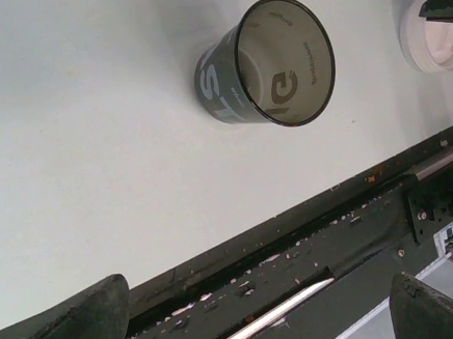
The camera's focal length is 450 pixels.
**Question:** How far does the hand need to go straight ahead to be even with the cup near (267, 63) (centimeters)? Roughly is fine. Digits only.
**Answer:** 27

